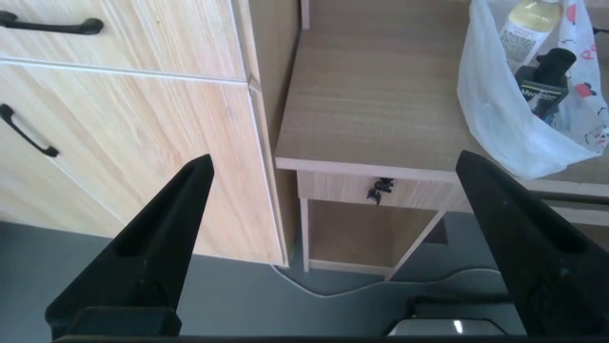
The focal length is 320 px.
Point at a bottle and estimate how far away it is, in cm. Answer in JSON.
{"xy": [534, 17], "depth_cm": 44.1}
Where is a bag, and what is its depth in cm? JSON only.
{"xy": [536, 147], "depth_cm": 39.7}
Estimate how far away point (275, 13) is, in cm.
45.6
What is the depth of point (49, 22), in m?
0.369
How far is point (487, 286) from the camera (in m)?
1.083
